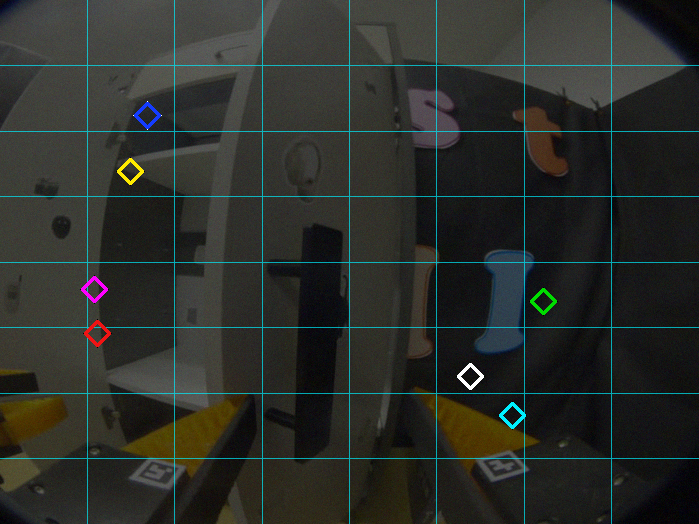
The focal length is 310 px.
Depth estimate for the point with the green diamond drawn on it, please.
That's 25.7 in.
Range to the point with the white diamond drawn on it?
Close to 26.6 in.
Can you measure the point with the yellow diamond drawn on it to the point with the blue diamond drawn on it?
Looks like 5.7 in.
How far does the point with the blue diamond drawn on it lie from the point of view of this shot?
16.9 in or so.
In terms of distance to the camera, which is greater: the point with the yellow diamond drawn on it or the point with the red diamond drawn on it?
Farther: the point with the yellow diamond drawn on it
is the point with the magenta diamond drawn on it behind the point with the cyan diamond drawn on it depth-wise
No
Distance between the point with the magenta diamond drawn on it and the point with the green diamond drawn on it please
Around 38.6 in.
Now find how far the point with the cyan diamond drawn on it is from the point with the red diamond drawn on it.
The distance is about 40.3 in.
